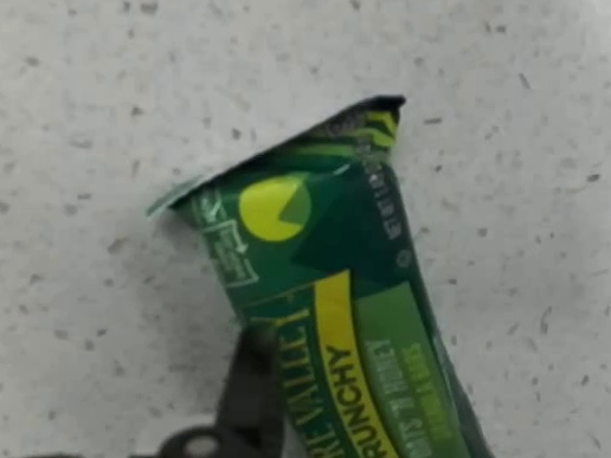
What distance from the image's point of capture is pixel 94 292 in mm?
200

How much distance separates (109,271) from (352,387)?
0.061 meters

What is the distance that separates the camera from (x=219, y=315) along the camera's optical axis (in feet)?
0.665

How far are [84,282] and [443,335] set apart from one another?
8.5 cm

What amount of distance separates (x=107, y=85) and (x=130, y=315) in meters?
0.053

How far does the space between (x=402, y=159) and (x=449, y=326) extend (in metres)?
0.043

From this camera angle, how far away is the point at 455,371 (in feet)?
0.691

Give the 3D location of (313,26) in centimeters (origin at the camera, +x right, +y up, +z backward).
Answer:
(0.2, 4.2, -18.3)

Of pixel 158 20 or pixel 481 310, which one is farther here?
pixel 481 310

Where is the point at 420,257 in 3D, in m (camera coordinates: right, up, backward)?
(0.027, -0.007, -0.201)

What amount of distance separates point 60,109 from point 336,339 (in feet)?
0.249

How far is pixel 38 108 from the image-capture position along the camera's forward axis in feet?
0.612

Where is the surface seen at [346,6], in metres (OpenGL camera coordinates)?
(0.009, 0.047, -0.183)

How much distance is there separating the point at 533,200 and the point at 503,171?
0.034 ft

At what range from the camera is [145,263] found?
0.198 m

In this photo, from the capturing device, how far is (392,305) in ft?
0.590

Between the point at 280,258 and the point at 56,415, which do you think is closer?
the point at 280,258

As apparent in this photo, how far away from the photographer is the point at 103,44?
0.183m

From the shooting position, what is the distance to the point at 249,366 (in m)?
0.141

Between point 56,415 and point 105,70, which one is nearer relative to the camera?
point 105,70

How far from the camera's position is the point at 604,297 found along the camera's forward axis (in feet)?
0.676
